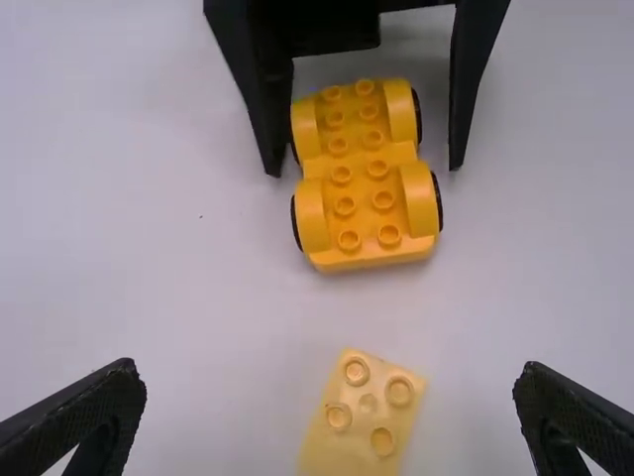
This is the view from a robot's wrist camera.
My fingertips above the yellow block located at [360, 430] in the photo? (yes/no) Yes
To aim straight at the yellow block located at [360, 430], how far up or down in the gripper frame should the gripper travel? Down: 40 mm
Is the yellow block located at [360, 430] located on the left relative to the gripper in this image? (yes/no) No
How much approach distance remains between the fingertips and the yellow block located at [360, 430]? 17 mm
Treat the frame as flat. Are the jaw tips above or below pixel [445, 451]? Above
